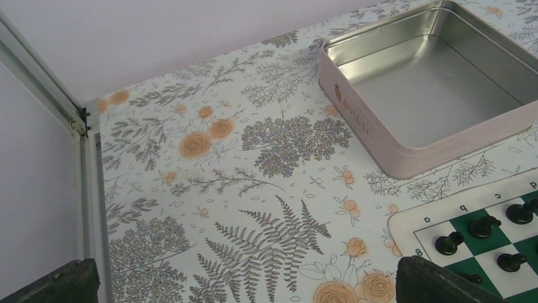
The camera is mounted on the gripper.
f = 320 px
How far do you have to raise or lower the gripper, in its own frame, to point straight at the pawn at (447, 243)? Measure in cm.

11.5 cm down

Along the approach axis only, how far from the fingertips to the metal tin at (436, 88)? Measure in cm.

32.6 cm

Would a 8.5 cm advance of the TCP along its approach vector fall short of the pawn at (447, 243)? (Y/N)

Y

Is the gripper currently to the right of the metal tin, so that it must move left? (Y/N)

N

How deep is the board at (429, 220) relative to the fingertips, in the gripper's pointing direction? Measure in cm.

18.6 cm

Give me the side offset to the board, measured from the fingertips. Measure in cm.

18.2 cm to the right

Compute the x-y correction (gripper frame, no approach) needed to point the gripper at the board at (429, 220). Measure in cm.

18.2 cm to the right, 11.2 cm down

